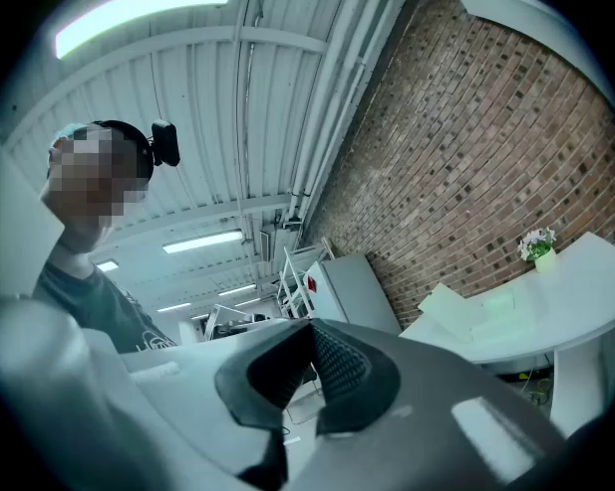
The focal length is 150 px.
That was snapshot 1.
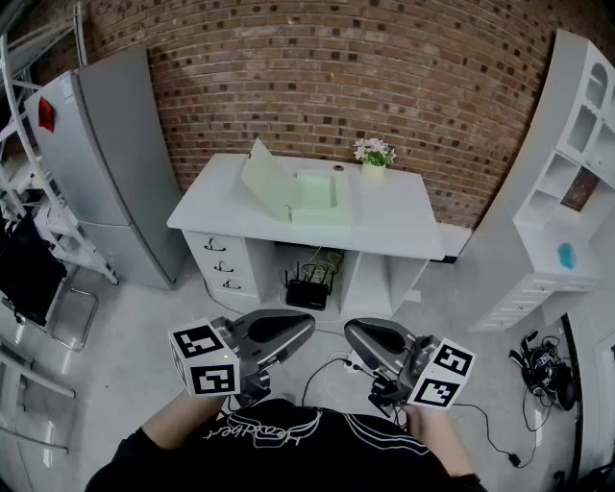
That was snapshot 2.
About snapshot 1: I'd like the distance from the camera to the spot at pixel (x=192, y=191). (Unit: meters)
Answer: about 1.64m
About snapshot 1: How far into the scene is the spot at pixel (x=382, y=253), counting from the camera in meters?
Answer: about 1.36m
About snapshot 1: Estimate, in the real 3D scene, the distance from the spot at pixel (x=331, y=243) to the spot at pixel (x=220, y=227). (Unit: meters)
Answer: about 1.87m
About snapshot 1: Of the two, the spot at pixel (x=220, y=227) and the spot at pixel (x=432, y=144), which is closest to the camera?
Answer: the spot at pixel (x=432, y=144)
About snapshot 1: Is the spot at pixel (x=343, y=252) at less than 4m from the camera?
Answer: yes
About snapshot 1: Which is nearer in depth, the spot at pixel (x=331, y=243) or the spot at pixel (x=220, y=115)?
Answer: the spot at pixel (x=220, y=115)
